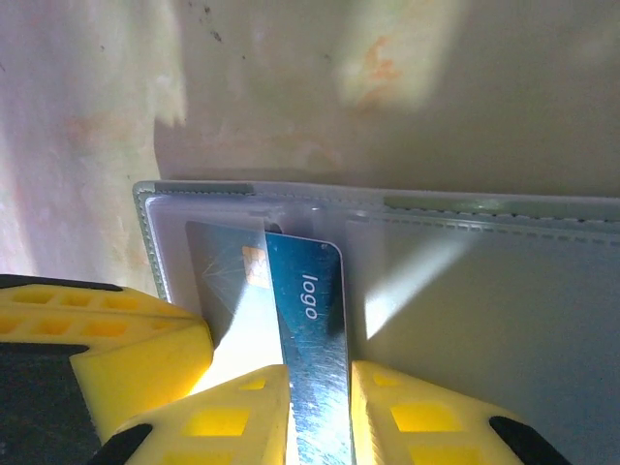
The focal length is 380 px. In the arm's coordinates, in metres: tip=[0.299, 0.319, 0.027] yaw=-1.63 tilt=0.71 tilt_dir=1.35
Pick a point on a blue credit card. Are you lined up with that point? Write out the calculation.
Blue credit card: at (308, 321)
Spot straight below the gripper: (330, 372)
Error right in the image ≈ -0.006 m
Error up in the image ≈ 0.014 m
Image right, in the arm's axes = (cos(yaw), sin(yaw)) = (cos(-1.63), sin(-1.63)) = (-0.059, -0.998)
Image up, in the arm's axes = (-sin(yaw), cos(yaw)) = (0.998, -0.059)
Move = error right * image right + error up * image up = -0.006 * (-0.059, -0.998) + 0.014 * (0.998, -0.059) = (0.014, 0.005) m
Goal = tip + move = (0.299, 0.319) + (0.014, 0.005) = (0.313, 0.324) m
Distance to move = sqrt(0.014^2 + 0.005^2) = 0.015 m
Lined up (within 0.02 m)? 0.015 < 0.02, so yes
